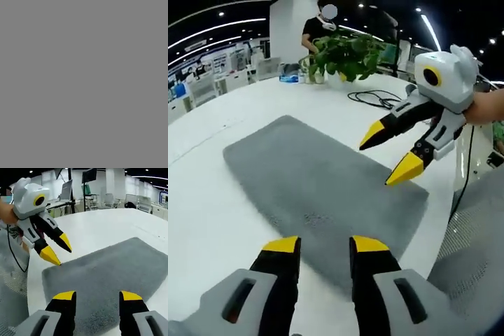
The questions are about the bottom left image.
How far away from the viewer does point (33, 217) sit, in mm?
178 millimetres
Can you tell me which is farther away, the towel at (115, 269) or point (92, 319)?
the towel at (115, 269)
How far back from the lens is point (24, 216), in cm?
14.4 centimetres
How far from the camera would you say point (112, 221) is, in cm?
52.2 centimetres
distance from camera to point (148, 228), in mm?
416 millimetres
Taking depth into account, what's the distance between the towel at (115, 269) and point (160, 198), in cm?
726.5 centimetres
